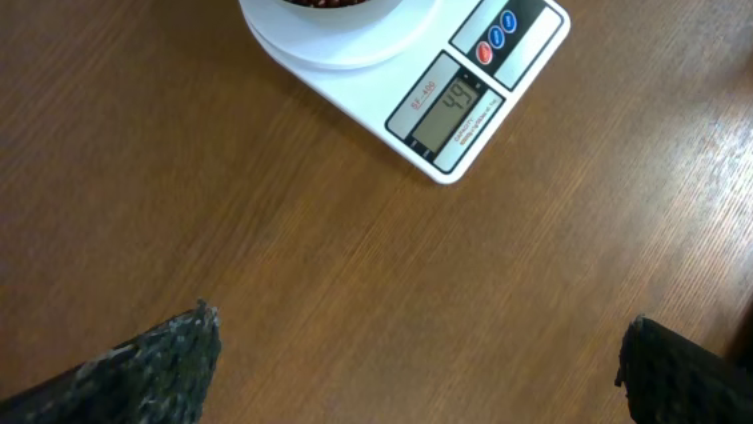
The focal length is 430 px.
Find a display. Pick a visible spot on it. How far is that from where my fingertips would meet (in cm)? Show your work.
Where the fingertips would meet: pixel (422, 338), depth ≈ 9.5 cm
Display: pixel (457, 99), depth ≈ 29.6 cm
Forward = object depth - fingertip depth = 29.6 - 9.5 = 20.1 cm
Right of the fingertips ≈ 2.2 cm
Down from the fingertips ≈ -9.2 cm
Distance = √(forward² + right² + down²) = √(20.1² + 2.2² + (-9.2)²) = 22.2 cm
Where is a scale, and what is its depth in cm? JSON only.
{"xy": [428, 71], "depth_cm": 29.5}
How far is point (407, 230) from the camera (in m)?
0.30
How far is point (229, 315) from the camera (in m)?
0.29
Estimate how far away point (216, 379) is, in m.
0.29
